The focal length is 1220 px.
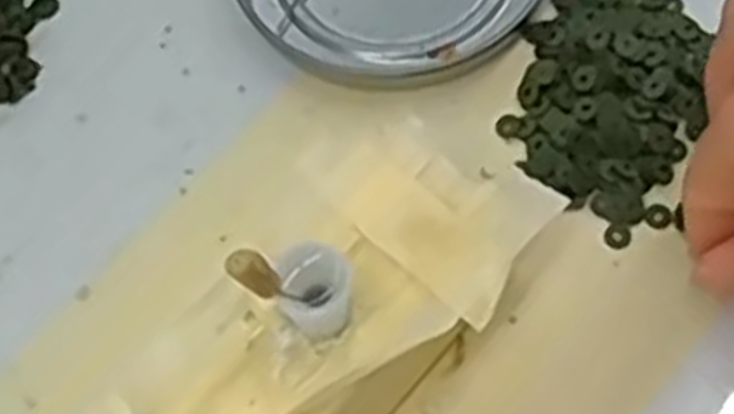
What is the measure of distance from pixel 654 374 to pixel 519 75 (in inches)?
3.08

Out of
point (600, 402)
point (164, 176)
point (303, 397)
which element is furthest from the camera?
point (164, 176)

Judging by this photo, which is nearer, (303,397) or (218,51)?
(303,397)

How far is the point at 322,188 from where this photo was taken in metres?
0.241

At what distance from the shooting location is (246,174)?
11.11 inches

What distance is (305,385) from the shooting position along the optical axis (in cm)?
22.5

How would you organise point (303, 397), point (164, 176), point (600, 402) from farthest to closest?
point (164, 176)
point (600, 402)
point (303, 397)

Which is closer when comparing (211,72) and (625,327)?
(625,327)

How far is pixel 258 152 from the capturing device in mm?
284

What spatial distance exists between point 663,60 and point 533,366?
3.08 inches

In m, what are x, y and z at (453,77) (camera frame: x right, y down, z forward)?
(0.020, -0.031, 0.288)

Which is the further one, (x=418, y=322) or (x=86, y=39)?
(x=86, y=39)

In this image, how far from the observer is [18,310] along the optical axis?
274 millimetres

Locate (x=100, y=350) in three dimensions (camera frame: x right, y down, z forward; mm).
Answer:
(-58, 31, 267)

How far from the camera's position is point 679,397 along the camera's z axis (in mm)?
249

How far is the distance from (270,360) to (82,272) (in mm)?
68

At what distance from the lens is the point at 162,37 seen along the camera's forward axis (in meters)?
0.301

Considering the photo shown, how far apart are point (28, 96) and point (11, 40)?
14mm

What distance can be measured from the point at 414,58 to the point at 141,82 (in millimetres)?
66

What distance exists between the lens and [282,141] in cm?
28.5

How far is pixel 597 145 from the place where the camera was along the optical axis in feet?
0.890

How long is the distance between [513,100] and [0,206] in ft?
0.397

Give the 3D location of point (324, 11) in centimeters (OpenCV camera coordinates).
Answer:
(-1.0, -4.8, 29.9)
